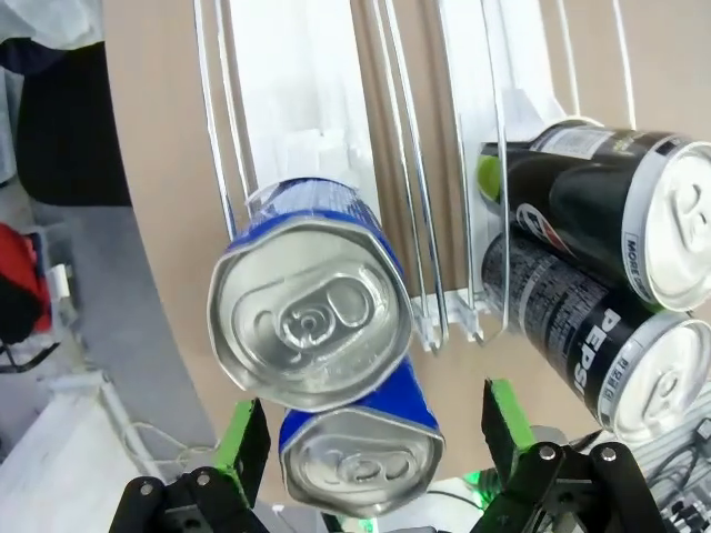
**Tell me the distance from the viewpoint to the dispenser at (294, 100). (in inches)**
The dispenser at (294, 100) sits about 8 inches away.

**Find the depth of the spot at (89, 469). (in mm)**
Approximately 1056 millimeters.

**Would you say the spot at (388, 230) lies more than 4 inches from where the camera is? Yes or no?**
yes

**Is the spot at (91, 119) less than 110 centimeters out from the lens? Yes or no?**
yes

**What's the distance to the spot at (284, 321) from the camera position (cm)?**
9 centimeters.

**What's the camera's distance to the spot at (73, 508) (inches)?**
Somewhere near 35 inches.

